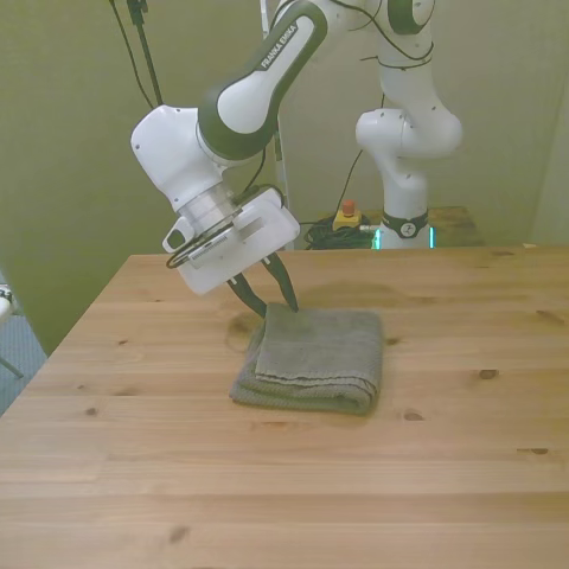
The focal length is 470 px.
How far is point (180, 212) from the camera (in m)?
0.67
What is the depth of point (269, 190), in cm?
67.4
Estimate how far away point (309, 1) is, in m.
0.65
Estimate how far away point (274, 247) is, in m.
0.69
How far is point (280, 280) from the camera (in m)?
0.72
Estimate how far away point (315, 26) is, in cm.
64.8
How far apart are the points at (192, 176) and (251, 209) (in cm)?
9.2
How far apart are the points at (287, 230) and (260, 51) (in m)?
0.24
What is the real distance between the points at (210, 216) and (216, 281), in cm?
11.2
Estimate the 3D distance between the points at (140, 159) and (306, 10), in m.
0.31
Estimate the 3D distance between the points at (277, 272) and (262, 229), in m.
0.07
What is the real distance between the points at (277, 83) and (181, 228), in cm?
24.2
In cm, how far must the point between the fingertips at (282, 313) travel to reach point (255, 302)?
4.7
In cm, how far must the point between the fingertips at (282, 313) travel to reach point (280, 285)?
5.5
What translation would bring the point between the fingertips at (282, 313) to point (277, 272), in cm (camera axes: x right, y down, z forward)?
-0.3, -6.6, -3.9
